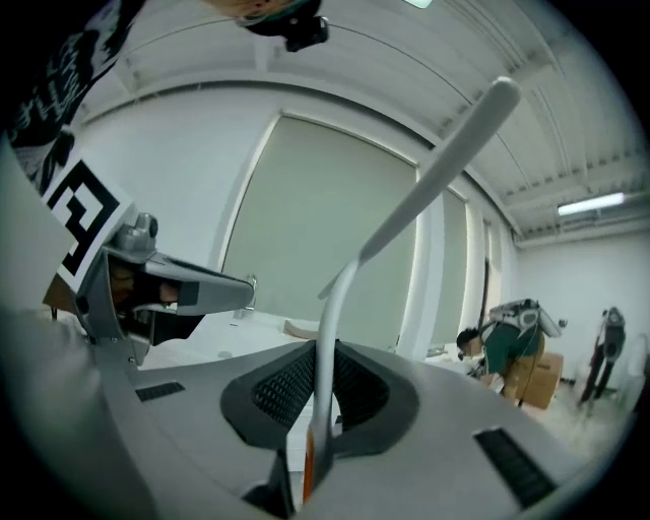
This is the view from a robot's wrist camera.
Prompt: Compute the depth of the surface at x=448, y=204 in camera coordinates. Report lengths in cm. Tell me briefly.
Response: 148.0 cm from the camera.

Prompt: Report the point-to-point distance between the surface at x=288, y=202 and the surface at x=432, y=155. Report lengths in cm. Tell me briefly.
Response: The distance is about 159.2 cm.

Prompt: Checking: how far is the surface at x=288, y=202 from my camera right now? Report lengths in cm. Tell me briefly.
Response: That's 106.7 cm.

Prompt: What's the range from the camera to the surface at x=432, y=155? Report lengths in cm. Tell me briefly.
Response: 126.1 cm.

Prompt: What distance separates the surface at x=302, y=258 from the camera? Report lengths in cm. Tell me briefly.
Response: 107.7 cm or so.

